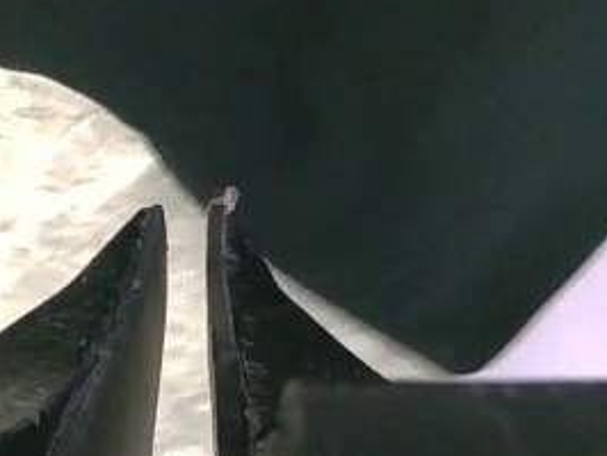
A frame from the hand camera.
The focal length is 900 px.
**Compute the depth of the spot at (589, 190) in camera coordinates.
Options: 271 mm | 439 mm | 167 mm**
271 mm

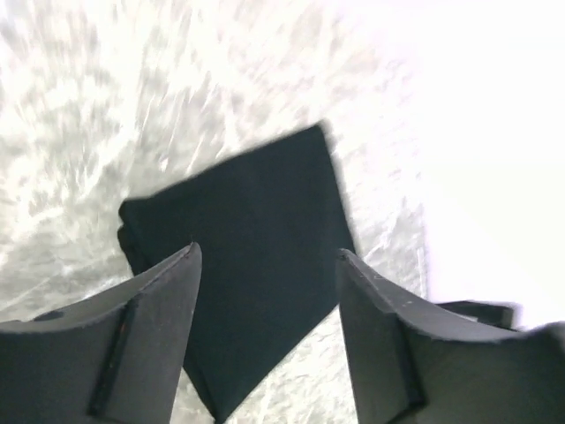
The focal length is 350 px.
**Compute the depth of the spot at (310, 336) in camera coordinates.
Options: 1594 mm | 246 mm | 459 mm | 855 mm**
459 mm

